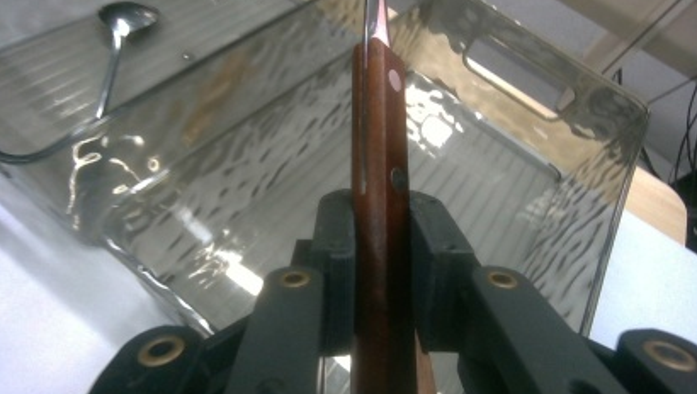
I want to know how far the reddish-brown wooden handle at pixel column 376, row 162 is from point column 238, row 75. A rough figure will do.
approx 13 cm
I want to know how far point column 96, row 121 is from point column 38, row 274. A rough figure will do.
approx 9 cm
I want to know how far point column 242, row 148 is from point column 385, row 299. A rough figure will do.
approx 18 cm
I want to know how far point column 396, row 201 is from point column 130, row 73. A rough figure will do.
approx 24 cm
How far does the camera sit from point column 385, row 299? A rough figure will do.
Looks like 7 cm.
Estimate how far from the lens point column 242, row 148 is. A rough figure will do.
I'd say 23 cm.
